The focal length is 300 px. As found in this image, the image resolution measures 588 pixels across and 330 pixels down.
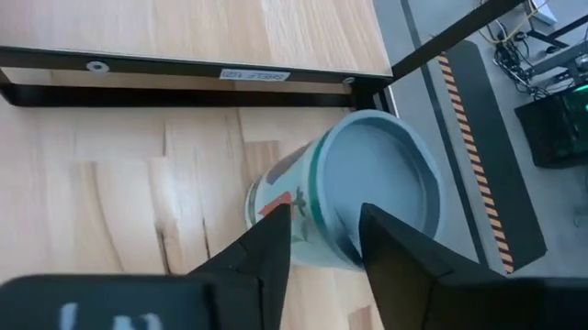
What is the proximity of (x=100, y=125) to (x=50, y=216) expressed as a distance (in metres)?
0.05

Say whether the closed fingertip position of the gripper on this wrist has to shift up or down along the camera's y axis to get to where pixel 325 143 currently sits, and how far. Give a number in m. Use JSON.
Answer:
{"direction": "up", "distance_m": 0.027}

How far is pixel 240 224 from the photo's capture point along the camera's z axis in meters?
0.17

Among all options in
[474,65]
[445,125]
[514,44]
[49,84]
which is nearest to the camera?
[49,84]

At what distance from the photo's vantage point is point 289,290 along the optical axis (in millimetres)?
173

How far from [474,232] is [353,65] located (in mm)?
1698

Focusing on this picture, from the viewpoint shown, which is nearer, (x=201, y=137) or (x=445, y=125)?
(x=201, y=137)

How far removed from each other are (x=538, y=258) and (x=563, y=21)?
2.00 m

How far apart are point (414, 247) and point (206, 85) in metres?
0.15

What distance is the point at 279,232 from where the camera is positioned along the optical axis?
0.262 feet

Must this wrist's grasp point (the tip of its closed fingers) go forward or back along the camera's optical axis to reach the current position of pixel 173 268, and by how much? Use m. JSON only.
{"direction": "forward", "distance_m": 0.039}

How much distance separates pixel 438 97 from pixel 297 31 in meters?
1.79

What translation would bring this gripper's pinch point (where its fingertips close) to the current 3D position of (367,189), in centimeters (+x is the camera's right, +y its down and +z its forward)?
(1.6, -1.0, 0.5)

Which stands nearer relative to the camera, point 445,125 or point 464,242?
point 464,242

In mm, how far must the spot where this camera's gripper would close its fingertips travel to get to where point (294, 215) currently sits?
13

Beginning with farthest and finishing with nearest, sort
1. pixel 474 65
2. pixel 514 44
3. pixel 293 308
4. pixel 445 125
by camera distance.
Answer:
pixel 514 44, pixel 474 65, pixel 445 125, pixel 293 308

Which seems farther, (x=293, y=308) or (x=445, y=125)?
(x=445, y=125)

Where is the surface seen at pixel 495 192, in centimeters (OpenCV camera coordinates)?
(117.2, 15.2, 174.8)

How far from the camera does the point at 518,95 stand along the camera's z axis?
2174mm

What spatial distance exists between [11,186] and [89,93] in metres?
0.05

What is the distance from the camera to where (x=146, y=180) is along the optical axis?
0.500 ft

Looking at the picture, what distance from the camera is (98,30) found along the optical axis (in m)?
0.12

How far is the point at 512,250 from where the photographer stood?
1676mm

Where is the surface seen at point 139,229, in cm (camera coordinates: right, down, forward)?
(-8.0, 3.1, 14.6)

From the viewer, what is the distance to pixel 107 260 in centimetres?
13.7

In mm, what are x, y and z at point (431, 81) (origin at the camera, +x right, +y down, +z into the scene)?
(775, -504, 1726)

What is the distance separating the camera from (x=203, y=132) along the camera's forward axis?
171mm
